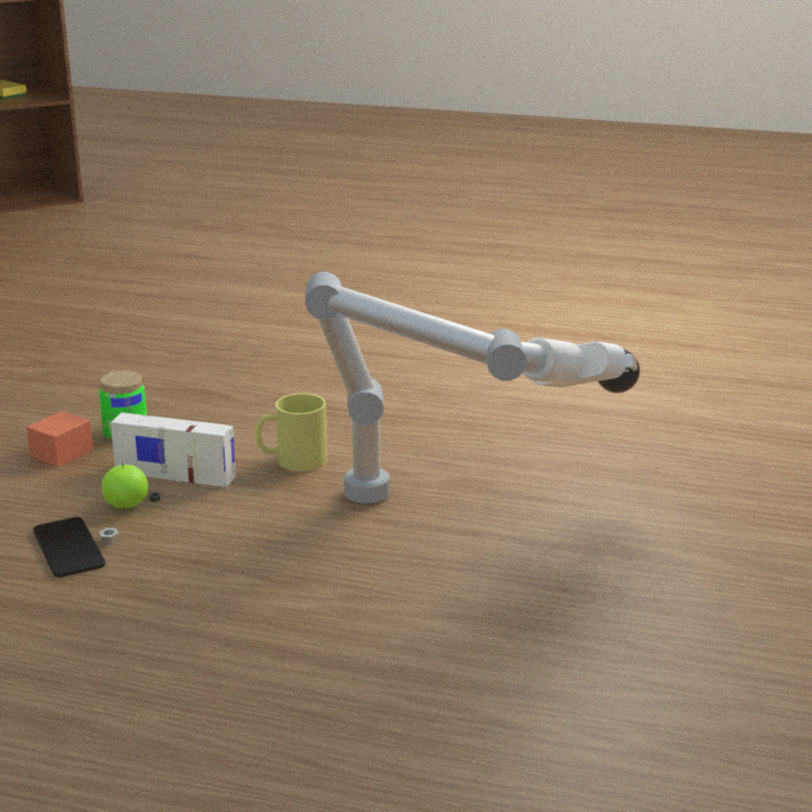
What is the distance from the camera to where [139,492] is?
2.123 metres

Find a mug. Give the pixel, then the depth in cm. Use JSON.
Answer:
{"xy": [298, 432], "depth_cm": 223.3}

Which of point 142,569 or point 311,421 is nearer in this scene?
point 142,569

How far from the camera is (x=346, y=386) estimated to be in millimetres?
2097

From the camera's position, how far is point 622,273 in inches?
124.44

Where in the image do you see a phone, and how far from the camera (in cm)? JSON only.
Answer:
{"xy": [68, 546], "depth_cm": 202.5}

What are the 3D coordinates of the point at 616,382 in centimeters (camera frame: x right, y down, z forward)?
(31.8, -3.5, 209.5)

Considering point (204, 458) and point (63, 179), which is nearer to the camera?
point (204, 458)

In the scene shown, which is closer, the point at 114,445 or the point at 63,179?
the point at 114,445

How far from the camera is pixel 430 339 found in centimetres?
194.9

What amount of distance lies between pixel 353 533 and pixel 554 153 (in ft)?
7.751

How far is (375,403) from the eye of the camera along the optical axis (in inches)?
82.32

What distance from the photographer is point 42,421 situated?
2.310 meters

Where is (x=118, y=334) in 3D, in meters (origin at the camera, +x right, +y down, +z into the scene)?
(-0.586, -0.146, 2.823)

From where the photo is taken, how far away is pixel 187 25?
4876 mm

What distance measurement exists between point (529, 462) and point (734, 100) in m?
2.530

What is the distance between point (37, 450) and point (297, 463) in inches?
17.13

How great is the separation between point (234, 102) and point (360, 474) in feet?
9.747

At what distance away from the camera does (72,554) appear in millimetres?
2006
